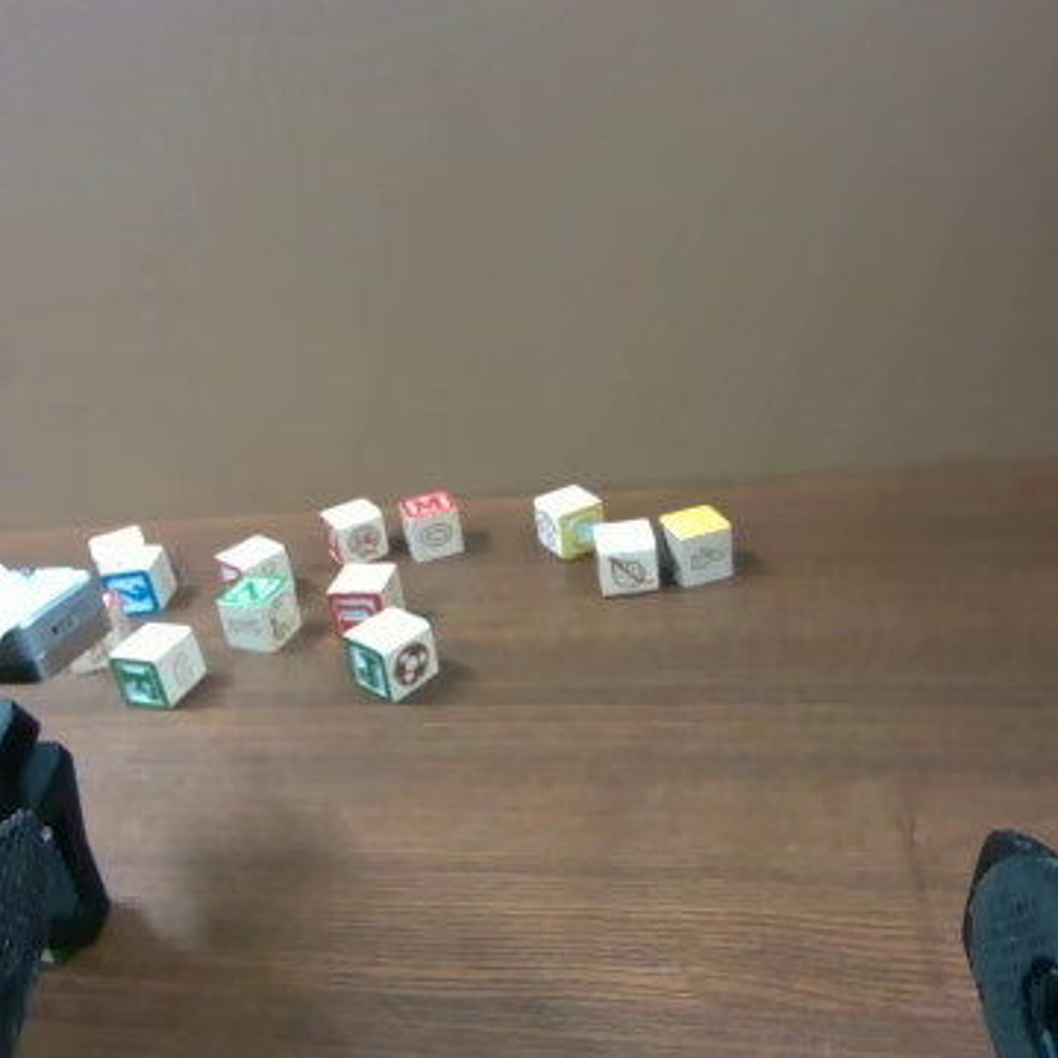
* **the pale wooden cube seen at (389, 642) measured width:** 4.5 cm.
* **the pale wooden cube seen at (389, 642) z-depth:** 44.2 cm.
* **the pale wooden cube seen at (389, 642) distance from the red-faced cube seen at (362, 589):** 5.5 cm.
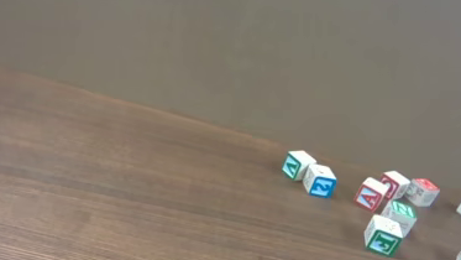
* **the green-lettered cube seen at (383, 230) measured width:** 3.7 cm.
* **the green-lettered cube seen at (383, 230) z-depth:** 43.9 cm.
